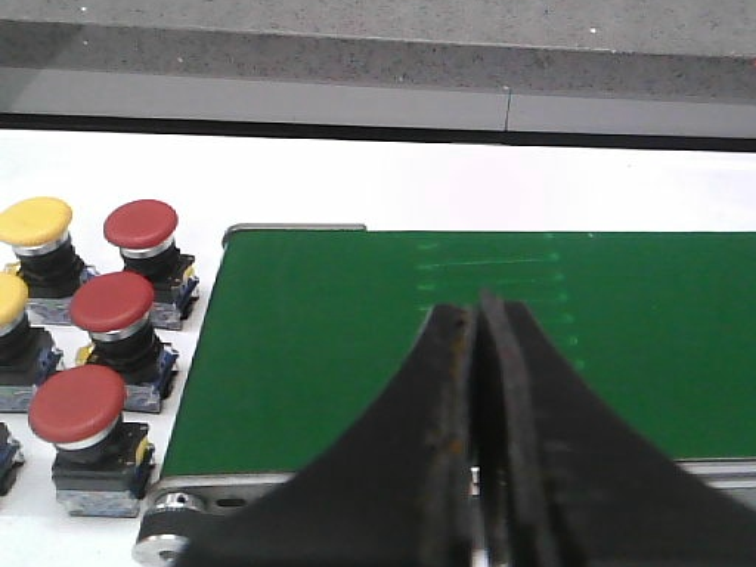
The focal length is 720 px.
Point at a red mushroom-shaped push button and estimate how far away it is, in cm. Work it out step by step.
Location: (77, 408)
Edge pixels: (42, 387), (115, 423)
Size in the image = √((115 - 42)² + (423 - 387)²) = 81 px
Actual size ≈ 3.7 cm
Distance from the camera = focal length × actual size / size in the image = 720 × 3.7 / 81 = 32.9 cm
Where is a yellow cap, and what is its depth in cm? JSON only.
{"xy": [37, 220], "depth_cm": 40.0}
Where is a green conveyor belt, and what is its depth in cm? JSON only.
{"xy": [740, 346], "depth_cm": 37.2}
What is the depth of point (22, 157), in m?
0.558
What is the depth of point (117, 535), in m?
0.345
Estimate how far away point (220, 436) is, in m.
0.313
